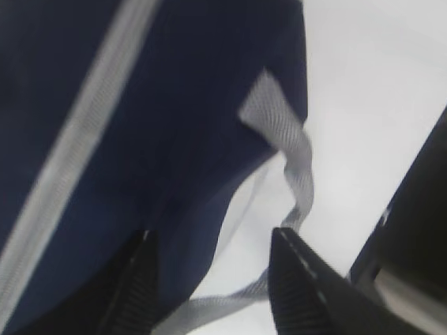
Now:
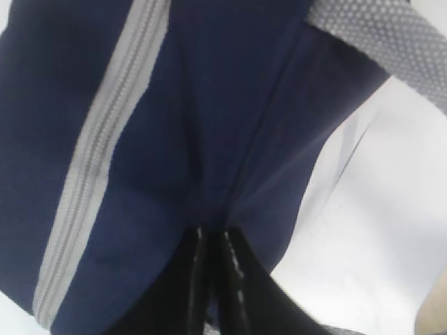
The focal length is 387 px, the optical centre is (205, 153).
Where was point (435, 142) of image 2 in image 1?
[330, 196]
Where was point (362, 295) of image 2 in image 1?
out of view
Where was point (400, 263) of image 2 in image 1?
hidden
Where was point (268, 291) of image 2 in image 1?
on the gripper
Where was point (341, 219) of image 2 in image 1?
[248, 261]
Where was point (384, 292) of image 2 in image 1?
hidden
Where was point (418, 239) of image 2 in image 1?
hidden
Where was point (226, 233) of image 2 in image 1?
on the gripper
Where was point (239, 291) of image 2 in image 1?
on the gripper
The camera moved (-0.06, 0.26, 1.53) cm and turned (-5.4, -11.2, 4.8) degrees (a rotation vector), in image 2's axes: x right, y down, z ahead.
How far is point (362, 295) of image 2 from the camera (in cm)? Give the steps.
Same point in image 1: out of view, so can't triangulate
Depth by eye ≈ 33.2 cm
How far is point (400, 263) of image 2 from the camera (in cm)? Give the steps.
Same point in image 1: hidden, so can't triangulate
Depth by eye ≈ 32.0 cm
